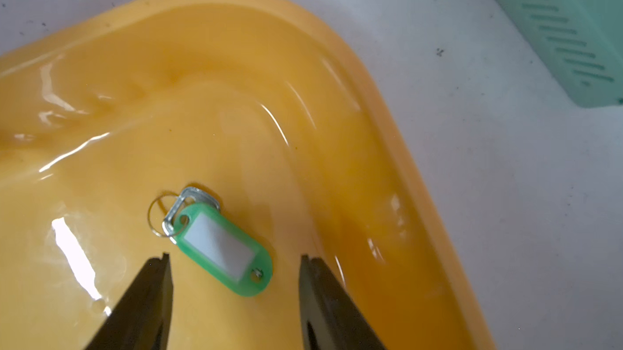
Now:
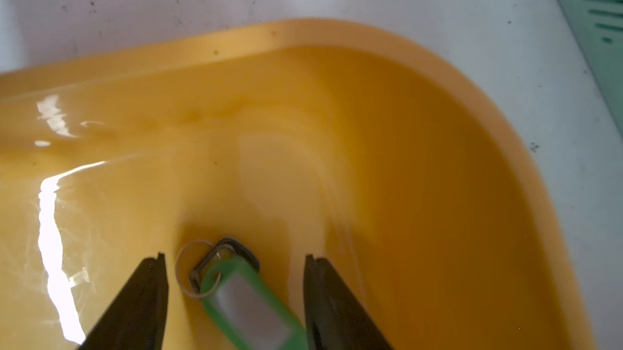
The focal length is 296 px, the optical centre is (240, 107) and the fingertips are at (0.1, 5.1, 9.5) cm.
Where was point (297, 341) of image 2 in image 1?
[260, 259]
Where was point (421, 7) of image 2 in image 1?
out of view
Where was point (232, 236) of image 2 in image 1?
[196, 187]
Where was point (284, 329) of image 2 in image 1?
[249, 252]
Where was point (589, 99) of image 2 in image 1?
[481, 0]
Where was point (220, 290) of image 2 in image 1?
[189, 230]
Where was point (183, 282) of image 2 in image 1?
[159, 230]
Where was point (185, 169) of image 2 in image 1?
[147, 140]
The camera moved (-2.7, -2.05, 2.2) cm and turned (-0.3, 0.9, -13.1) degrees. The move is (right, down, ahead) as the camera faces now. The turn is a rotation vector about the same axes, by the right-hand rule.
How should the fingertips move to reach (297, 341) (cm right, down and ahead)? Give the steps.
Same point in image 1: (260, 259)
Lens distortion: small
Without the rotation = (260, 259) rotated by (0.3, -0.9, 13.1) degrees = (221, 257)
Parallax in y = 257 - 341 = -84 px
Pixels from centre = 257 - 107 = 150 px
Depth = (focal length × move down - pixels from centre × move ahead) / parallax = (296 × (-2.05) - 150 × 2.2) / (-84) = (-606.8 - 330) / (-84) = -936.8 / (-84) = 11.2 cm
Right of the camera ≈ 2.1 cm
Down from the camera ≈ 8.3 cm
From the fingertips = (right, down, depth) - fingertips = (2.1, 8.3, 11.2) - (0.1, 5.1, 9.5) = (2.0, 3.2, 1.7) cm
Between the fingers? no
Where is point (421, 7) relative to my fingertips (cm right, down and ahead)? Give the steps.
Same point in image 1: out of view, so can't triangulate
Depth by eye ≈ 13.3 cm
Right of the camera ≈ 8.2 cm
Down from the camera ≈ -4.2 cm
From the fingertips = (right, down, depth) - fingertips = (8.2, -4.2, 13.3) - (0.1, 5.1, 9.5) = (8.1, -9.3, 3.8) cm
Between the fingers? no
